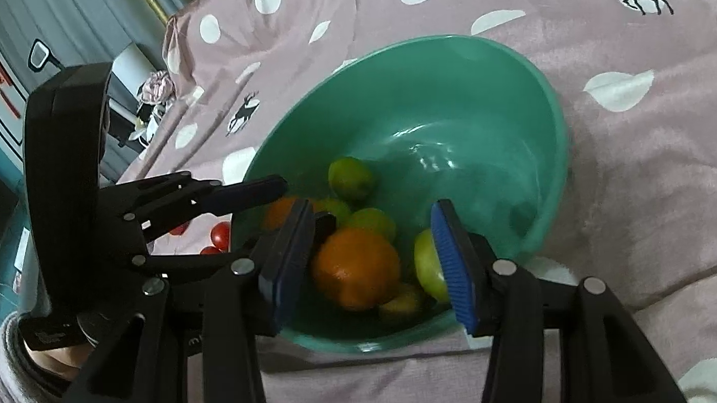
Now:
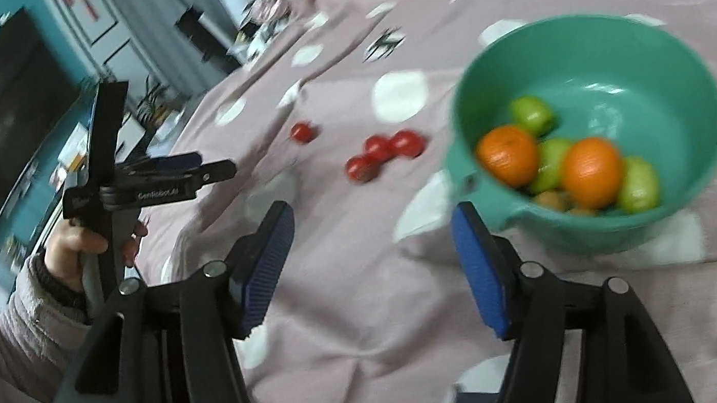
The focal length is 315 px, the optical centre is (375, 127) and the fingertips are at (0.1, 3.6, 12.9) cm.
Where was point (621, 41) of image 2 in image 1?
[442, 63]
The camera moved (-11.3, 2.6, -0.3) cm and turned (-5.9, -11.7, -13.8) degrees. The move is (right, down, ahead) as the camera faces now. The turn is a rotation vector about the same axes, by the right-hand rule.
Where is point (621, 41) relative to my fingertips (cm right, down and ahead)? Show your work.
Same point in image 1: (442, 63)
Lens distortion: too large to triangulate
Estimated depth ≈ 20.5 cm
Right of the camera ≈ 21.6 cm
Down from the camera ≈ -7.6 cm
Offset = (right, down, depth) - fingertips = (21.6, -7.6, 20.5) - (0.1, 3.6, 12.9) = (21.5, -11.2, 7.6) cm
Would the fingertips close on that exact spot? no
